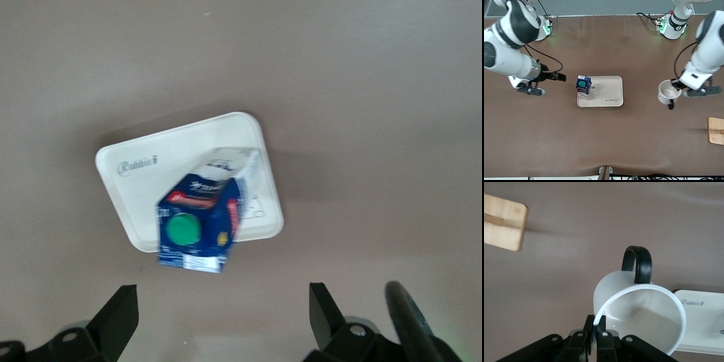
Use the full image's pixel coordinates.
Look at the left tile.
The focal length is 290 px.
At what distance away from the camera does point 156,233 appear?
56.3 cm

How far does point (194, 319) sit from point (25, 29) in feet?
2.032

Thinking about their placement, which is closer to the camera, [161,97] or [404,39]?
[404,39]

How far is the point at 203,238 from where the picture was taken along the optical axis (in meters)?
0.294

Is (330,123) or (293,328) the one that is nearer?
(330,123)

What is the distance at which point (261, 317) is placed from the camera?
1.931 ft

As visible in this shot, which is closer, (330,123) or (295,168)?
(330,123)

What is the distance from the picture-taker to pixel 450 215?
434 millimetres

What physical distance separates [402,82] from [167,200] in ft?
1.107

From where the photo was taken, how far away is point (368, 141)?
0.420 metres

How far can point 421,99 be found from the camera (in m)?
0.386

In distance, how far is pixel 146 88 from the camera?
0.460 meters

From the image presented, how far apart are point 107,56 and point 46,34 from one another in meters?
0.109

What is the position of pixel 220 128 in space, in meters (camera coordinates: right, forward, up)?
(-0.035, 0.454, 0.085)

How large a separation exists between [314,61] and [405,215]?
0.271 meters

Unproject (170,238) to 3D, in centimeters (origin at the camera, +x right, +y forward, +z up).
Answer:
(-7.4, 29.8, -5.7)

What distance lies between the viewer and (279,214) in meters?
0.488
